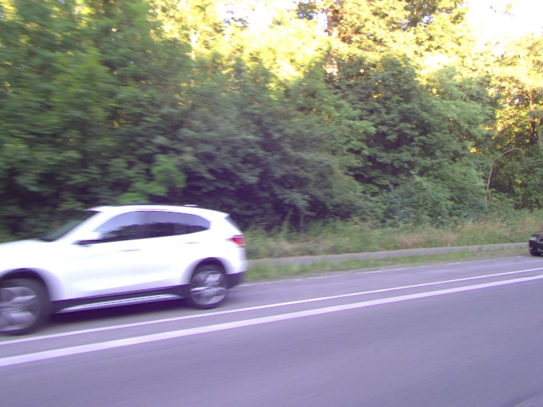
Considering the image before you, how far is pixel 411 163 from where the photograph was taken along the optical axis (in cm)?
2486

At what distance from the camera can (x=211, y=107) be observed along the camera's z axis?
13.1 meters

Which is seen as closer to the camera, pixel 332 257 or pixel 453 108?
pixel 332 257

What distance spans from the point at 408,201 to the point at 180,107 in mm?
13869

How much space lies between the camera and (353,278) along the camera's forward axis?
9.16 m

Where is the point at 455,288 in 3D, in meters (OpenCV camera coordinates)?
(3.44, 1.55, 8.02)

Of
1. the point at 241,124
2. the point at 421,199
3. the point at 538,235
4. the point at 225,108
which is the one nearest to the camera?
the point at 225,108

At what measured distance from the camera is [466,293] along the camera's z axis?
7663 millimetres

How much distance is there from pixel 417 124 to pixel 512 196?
17545 millimetres

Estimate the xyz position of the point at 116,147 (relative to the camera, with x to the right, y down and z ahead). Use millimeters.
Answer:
(-5477, -1912, 13706)

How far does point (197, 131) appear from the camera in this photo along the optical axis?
484 inches

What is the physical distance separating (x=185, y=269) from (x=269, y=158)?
858 cm

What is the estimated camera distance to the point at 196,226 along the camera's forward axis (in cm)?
637

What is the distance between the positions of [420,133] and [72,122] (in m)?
18.2

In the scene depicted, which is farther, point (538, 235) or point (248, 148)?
point (538, 235)

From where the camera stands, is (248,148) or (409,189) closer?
(248,148)

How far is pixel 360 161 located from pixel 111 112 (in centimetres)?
1349

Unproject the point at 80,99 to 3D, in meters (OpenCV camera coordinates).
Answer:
(-5.10, -2.67, 10.21)

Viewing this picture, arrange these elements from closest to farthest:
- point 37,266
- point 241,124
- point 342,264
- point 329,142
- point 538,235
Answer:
point 37,266
point 342,264
point 241,124
point 538,235
point 329,142

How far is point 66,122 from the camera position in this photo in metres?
10.4

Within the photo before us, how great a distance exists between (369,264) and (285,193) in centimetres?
461

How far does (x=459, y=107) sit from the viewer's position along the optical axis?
23289 millimetres

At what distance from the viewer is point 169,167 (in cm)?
1166
